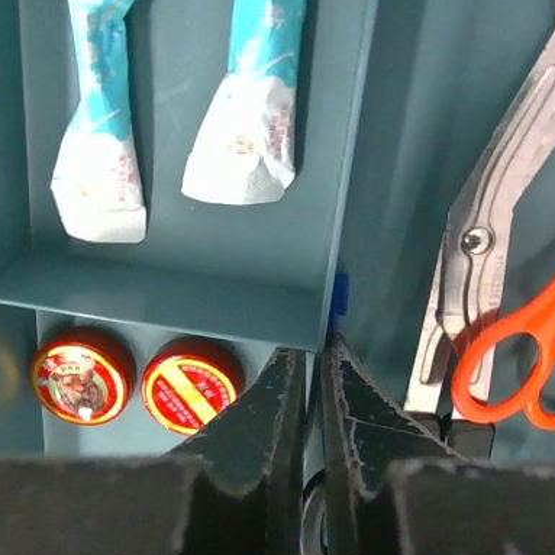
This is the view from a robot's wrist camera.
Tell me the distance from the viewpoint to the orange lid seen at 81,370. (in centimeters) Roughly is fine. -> Approximately 16 centimetres
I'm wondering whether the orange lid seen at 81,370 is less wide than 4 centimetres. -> Yes
